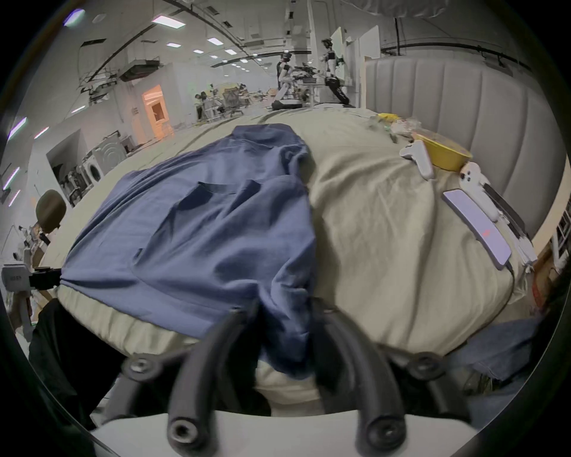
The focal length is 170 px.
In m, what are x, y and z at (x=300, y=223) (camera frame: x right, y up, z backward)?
(0.013, 0.004, -0.147)

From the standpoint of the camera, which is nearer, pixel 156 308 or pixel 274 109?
pixel 156 308

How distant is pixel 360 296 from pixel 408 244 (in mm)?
82

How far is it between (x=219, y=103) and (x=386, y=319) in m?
6.83

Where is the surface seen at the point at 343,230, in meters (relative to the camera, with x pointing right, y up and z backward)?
(0.060, -0.002, -0.169)

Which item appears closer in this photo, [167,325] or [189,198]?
[167,325]

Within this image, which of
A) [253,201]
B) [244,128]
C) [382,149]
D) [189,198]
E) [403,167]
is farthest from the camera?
[244,128]

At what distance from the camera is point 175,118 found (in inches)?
193.62

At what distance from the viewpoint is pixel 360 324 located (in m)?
0.10

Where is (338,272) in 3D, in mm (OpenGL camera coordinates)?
(45, -38, -138)

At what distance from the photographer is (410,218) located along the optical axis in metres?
0.17

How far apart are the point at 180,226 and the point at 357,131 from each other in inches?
20.04

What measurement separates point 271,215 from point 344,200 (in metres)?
0.10

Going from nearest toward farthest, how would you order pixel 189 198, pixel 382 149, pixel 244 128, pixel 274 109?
1. pixel 189 198
2. pixel 382 149
3. pixel 244 128
4. pixel 274 109

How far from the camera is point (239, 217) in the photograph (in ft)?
0.51

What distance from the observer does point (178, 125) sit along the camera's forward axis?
5.13 m

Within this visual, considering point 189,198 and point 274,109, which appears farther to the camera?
point 274,109

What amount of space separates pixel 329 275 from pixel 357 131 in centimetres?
47.0

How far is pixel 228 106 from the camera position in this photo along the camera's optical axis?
4024mm

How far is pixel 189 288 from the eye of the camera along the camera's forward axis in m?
0.12

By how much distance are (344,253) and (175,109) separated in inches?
313.68

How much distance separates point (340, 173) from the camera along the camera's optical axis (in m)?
0.25

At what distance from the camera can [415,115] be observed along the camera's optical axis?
443 millimetres
